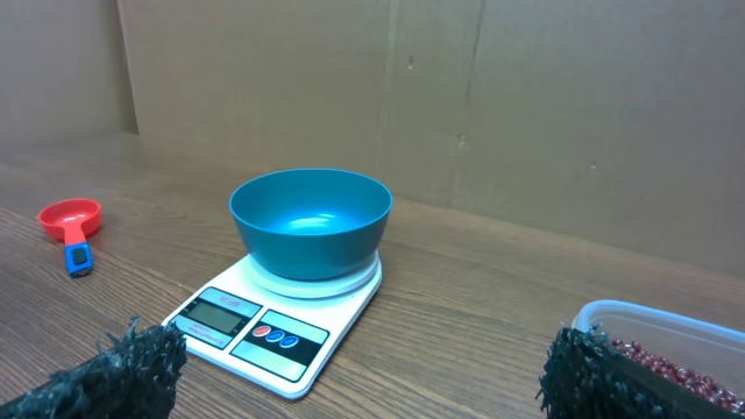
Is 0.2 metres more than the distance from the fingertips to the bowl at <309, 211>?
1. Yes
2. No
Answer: 2.
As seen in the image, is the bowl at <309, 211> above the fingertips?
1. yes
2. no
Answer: 1.
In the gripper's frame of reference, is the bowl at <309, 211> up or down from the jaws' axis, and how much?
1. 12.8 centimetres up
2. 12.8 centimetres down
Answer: 2.
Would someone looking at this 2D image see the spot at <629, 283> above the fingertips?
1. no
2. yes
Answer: 2.
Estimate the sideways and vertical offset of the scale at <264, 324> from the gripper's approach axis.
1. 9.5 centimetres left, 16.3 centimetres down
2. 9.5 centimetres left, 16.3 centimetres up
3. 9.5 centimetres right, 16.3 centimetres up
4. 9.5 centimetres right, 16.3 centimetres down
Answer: 1.
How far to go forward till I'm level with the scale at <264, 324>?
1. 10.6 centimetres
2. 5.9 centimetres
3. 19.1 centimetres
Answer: 3.
